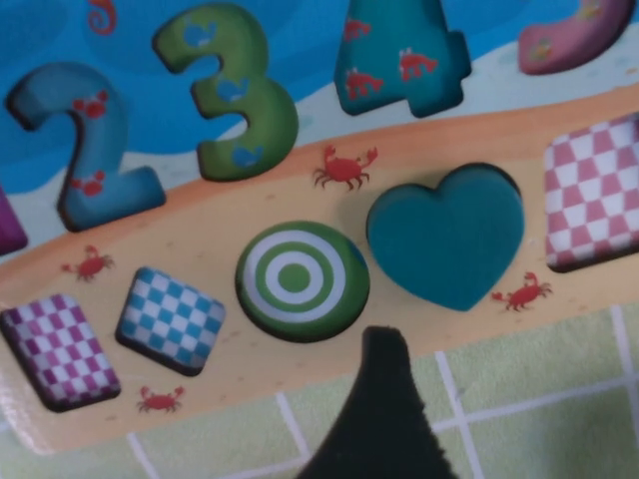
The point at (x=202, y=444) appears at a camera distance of 192 mm.
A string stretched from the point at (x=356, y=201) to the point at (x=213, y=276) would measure 43 mm.
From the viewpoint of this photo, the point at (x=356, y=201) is 147 mm away.
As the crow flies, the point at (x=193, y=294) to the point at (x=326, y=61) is 70 mm.
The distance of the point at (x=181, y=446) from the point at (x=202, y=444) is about 7 mm.
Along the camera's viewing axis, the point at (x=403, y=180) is 145 mm out.
